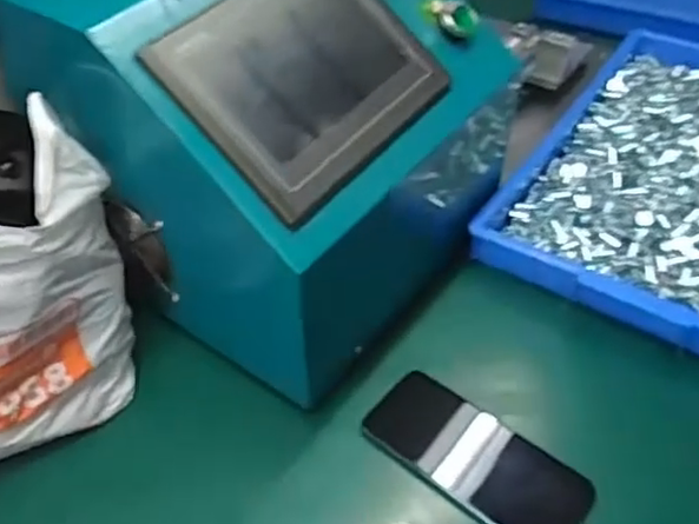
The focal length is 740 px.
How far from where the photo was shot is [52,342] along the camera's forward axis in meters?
0.50

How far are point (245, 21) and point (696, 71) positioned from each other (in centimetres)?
55.6

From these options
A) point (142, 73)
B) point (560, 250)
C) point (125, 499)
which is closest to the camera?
point (142, 73)

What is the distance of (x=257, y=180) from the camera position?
1.504 ft

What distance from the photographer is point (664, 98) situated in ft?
2.68

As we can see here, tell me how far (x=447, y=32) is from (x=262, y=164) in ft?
0.70

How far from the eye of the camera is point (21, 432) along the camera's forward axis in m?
0.51

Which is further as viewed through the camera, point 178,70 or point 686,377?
point 686,377

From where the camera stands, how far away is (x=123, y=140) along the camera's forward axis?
1.752 ft

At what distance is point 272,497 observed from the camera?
0.54 meters

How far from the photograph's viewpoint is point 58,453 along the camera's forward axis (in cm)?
53.4

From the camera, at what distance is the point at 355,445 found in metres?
0.57

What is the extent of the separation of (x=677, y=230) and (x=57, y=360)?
51.4cm

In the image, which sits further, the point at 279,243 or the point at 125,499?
the point at 125,499

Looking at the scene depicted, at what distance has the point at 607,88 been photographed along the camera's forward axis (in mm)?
845

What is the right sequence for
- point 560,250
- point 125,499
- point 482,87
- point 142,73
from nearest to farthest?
point 142,73
point 125,499
point 482,87
point 560,250

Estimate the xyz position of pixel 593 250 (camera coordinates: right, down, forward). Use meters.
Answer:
(0.208, -0.011, 0.669)

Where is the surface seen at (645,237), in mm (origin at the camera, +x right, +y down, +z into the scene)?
(249, -22, 665)

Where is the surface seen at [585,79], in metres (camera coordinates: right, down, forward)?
(0.256, -0.201, 0.842)

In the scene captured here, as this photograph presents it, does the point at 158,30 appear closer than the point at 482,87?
Yes

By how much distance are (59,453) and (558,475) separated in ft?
1.19

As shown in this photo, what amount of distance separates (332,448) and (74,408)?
197 millimetres

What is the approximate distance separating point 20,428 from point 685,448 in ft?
1.68
